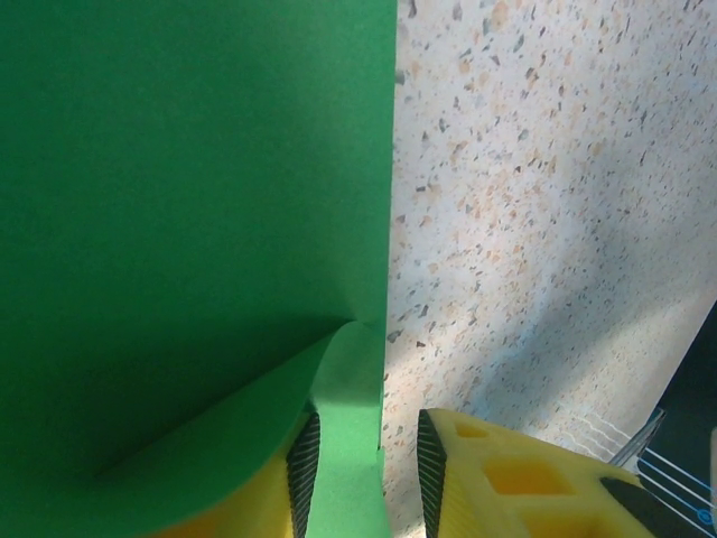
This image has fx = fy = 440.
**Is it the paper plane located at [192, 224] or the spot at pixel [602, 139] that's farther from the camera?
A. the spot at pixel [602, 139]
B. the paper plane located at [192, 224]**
A

